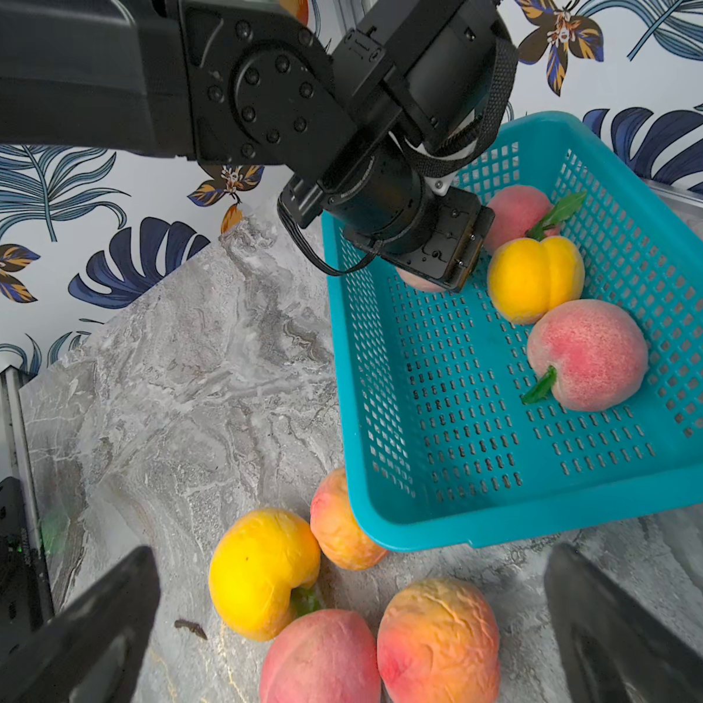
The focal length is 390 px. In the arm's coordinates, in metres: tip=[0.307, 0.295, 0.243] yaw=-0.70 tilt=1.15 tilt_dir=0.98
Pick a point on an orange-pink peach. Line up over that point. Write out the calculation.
Orange-pink peach: pixel (438, 639)
Going straight down, the gripper lands at: (427, 632)
Gap right in the image: about 0.005 m
Gap up in the image: about -0.003 m
Image right, in the arm's axes = (cos(yaw), sin(yaw)) = (cos(-0.70), sin(-0.70)) = (0.765, -0.644)
Image up, in the arm's axes = (-sin(yaw), cos(yaw)) = (0.644, 0.765)
Move = gap right * image right + gap up * image up = 0.005 * (0.765, -0.644) + (-0.003) * (0.644, 0.765) = (0.002, -0.006) m
New position = tip + move = (0.307, 0.295) + (0.002, -0.006) = (0.309, 0.289) m
Distance to move = sqrt(0.002^2 + (-0.006)^2) = 0.006 m
Lined up to begin with (within 0.02 m)? 0.006 < 0.02, so yes
